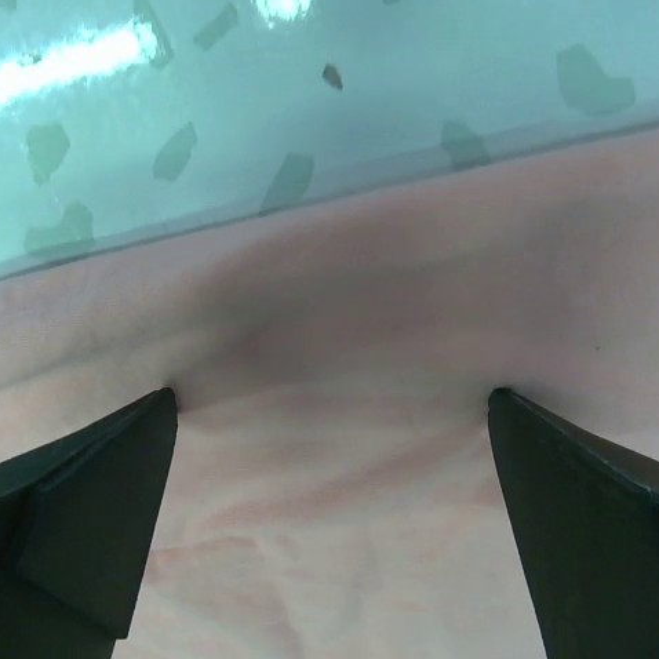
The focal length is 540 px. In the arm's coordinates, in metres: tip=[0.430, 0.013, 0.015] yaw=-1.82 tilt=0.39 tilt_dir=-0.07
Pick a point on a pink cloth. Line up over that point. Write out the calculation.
Pink cloth: pixel (332, 342)
Where the gripper would land: (332, 391)
Error right in the image ≈ 0.001 m
Error up in the image ≈ 0.016 m
Image right, in the arm's axes = (cos(yaw), sin(yaw)) = (cos(-1.82), sin(-1.82)) = (-0.247, -0.969)
Image up, in the arm's axes = (-sin(yaw), cos(yaw)) = (0.969, -0.247)
Move = error right × image right + error up × image up = 0.001 × (-0.247, -0.969) + 0.016 × (0.969, -0.247) = (0.015, -0.005) m
New position = tip + move = (0.430, 0.013) + (0.015, -0.005) = (0.445, 0.008) m
Length of the move = √(0.015² + (-0.005)²) = 0.016 m
Lined up already (within 0.02 m)? 0.016 < 0.02, so yes
